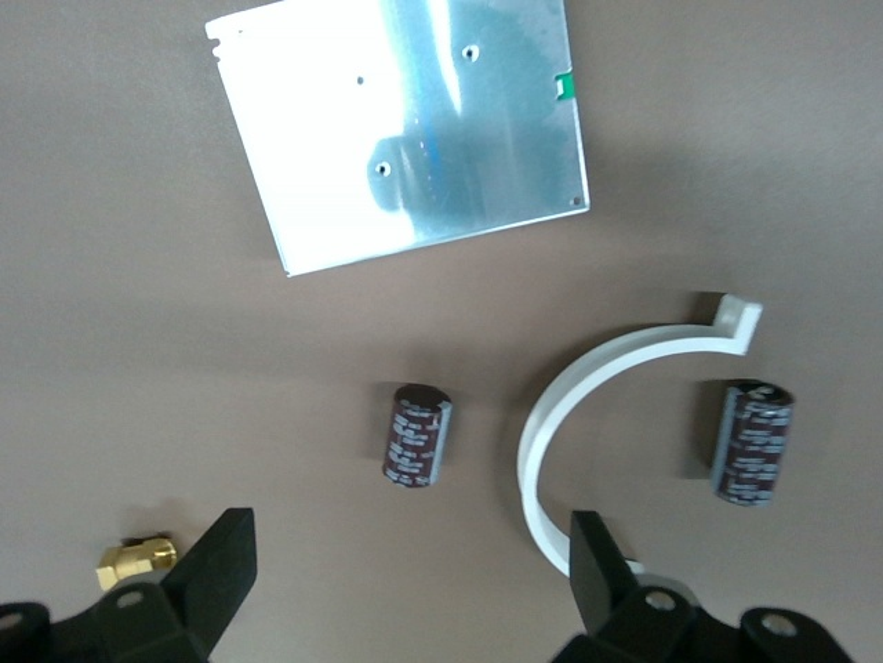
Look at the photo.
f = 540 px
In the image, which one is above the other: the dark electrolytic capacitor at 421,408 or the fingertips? The dark electrolytic capacitor at 421,408
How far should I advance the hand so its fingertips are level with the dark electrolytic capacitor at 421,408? About 4.0 in
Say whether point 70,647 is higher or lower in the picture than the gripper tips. Lower
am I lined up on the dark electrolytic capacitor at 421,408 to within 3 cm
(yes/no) Yes
